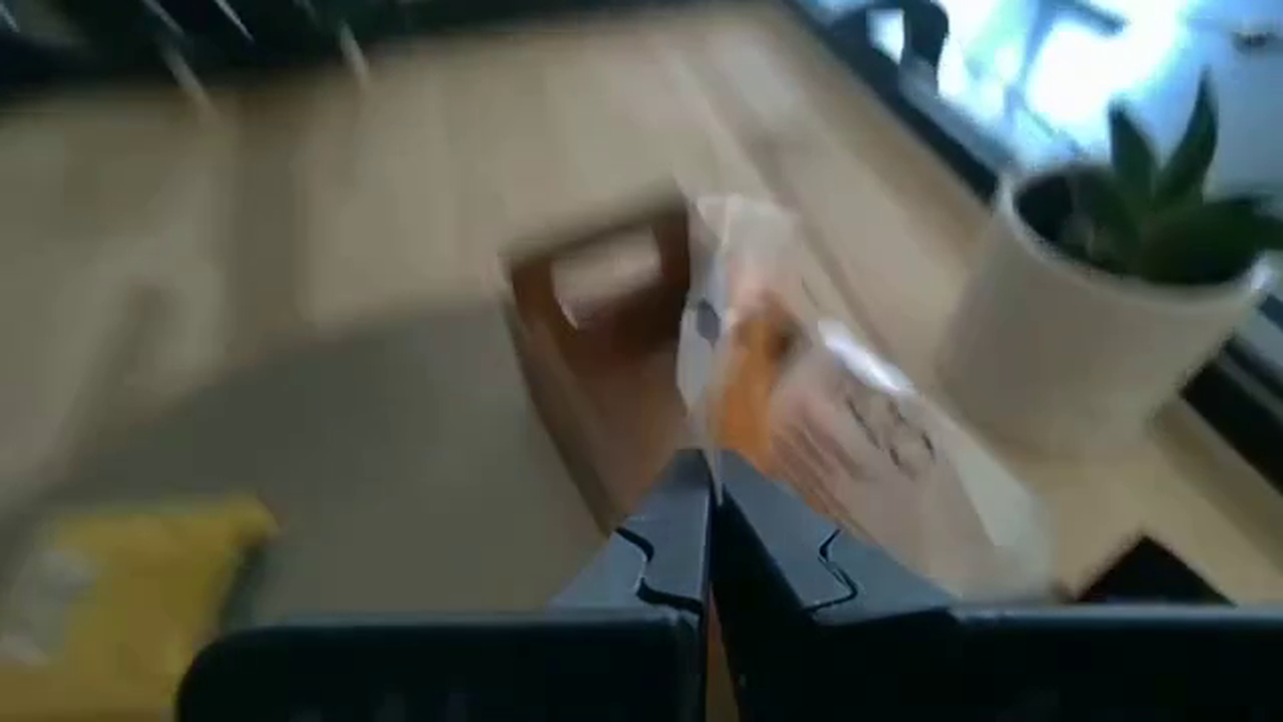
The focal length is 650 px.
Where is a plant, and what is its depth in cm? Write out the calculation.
Position in the image: (1151, 231)
Opposite edges: (1109, 110), (1196, 284)
Size in pixels = √((1196 − 1109)² + (284 − 110)²) = 195 px
True size ≈ 5.8 cm
Distance from the camera = focal length × true size / size in pixels = 650 × 5.8 / 195 = 19.3 cm
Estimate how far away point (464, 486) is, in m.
0.225
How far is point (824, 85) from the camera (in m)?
0.409
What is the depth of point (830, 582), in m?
0.062
